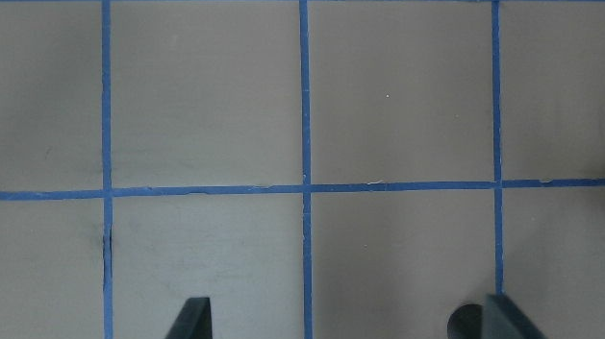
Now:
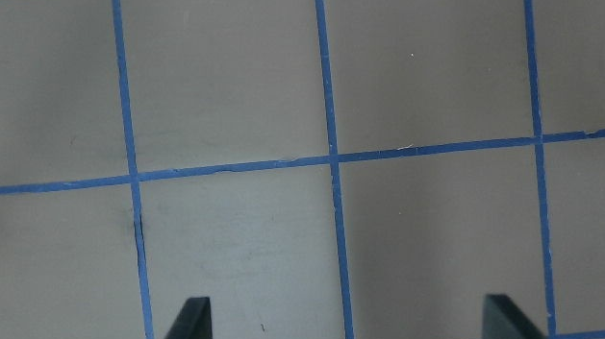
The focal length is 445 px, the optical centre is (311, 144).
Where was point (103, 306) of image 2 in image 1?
[63, 320]
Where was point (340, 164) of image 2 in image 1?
[312, 194]
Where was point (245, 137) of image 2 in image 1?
[222, 161]
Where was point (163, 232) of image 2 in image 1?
[133, 249]
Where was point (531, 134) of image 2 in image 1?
[491, 179]
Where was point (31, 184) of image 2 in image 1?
[1, 192]
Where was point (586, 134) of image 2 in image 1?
[541, 183]
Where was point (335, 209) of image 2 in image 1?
[304, 237]
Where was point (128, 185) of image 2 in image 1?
[100, 200]
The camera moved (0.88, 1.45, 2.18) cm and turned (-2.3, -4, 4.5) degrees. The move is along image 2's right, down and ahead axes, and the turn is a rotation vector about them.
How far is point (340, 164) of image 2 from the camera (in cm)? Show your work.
Same point in image 1: (312, 194)
Lens distortion: small
With the camera's turn undone = (312, 194) rotated by (2.3, 4, -4.5) degrees = (346, 175)
Parallax in y = 175 - 164 = 11 px
Pixels from centre = 175 - 144 = 31 px
Depth = (focal length * move down - pixels from centre * move ahead) / parallax = (445 * 1.45 - 31 * 2.18) / 11 = (645.25 - 67.58) / 11 = 577.67 / 11 = 52.5 cm
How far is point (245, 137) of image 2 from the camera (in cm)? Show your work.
Same point in image 1: (222, 161)
Lens distortion: small
With the camera's turn undone = (222, 161) rotated by (2.3, 4, -4.5) degrees = (255, 149)
Parallax in y = 149 - 137 = 12 px
Pixels from centre = 149 - 144 = 5 px
Depth = (focal length * move down - pixels from centre * move ahead) / parallax = (445 * 1.45 - 5 * 2.18) / 12 = (645.25 - 10.9) / 12 = 634.35 / 12 = 52.9 cm
